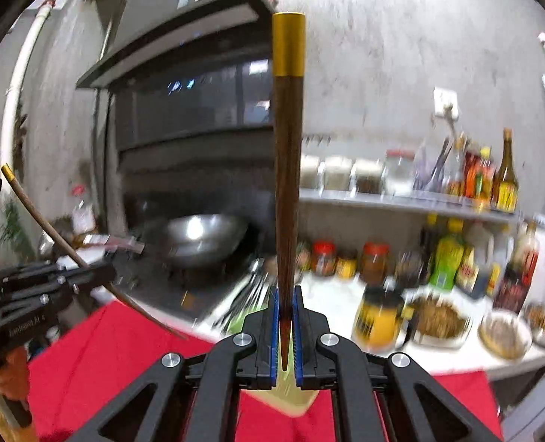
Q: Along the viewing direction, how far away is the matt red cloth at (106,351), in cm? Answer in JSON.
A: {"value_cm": 36.2}
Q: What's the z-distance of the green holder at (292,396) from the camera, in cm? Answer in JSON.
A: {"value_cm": 27.1}
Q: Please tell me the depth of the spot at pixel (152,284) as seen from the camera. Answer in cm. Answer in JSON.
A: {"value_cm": 65.9}
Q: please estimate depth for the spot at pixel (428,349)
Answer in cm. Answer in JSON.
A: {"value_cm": 37.0}
